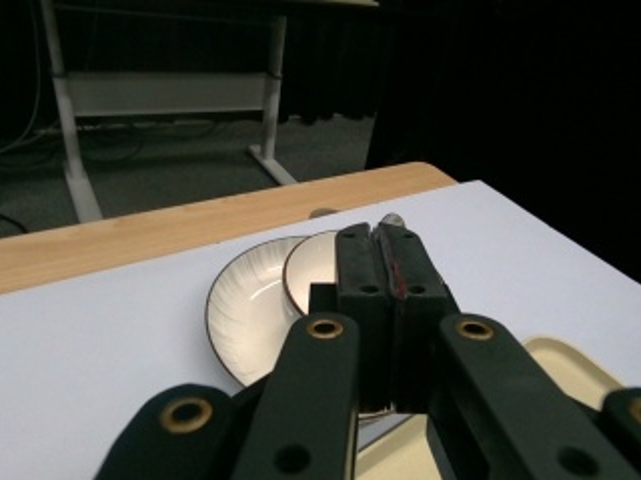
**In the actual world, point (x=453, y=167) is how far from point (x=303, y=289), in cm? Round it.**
Best guess: 98 cm.

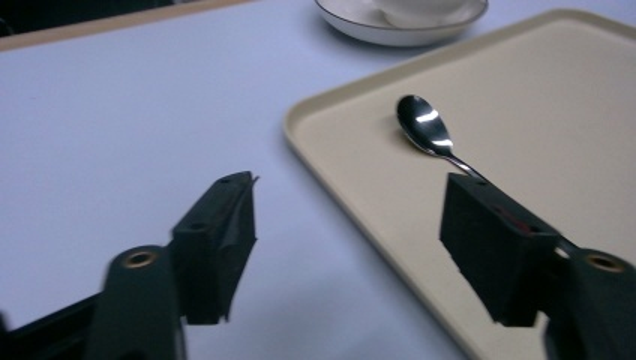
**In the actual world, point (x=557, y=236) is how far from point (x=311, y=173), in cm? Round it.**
Best guess: 16 cm.

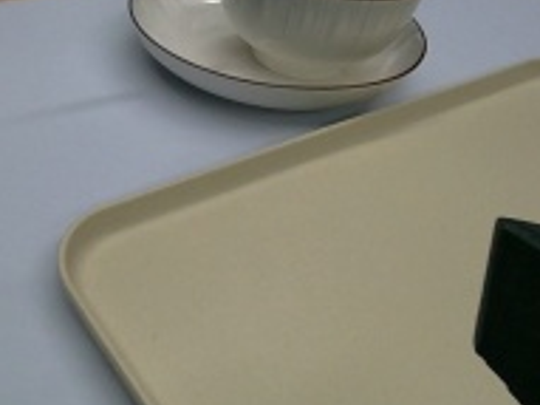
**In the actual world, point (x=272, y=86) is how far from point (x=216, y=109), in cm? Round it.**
Best guess: 5 cm.

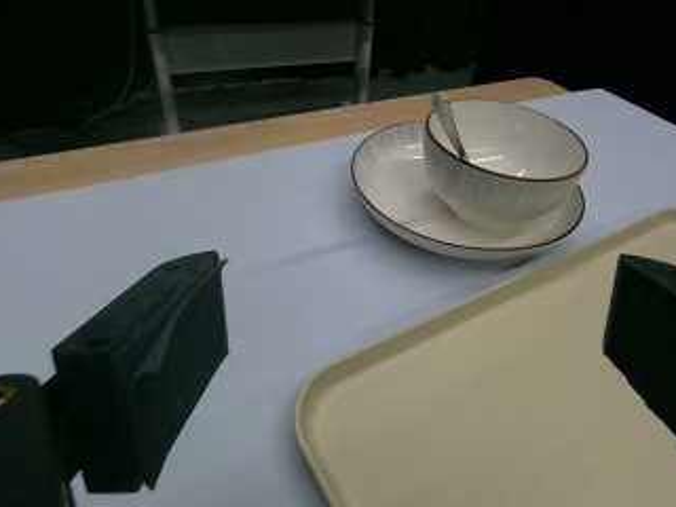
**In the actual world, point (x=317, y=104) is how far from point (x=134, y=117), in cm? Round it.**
Best guess: 73 cm.

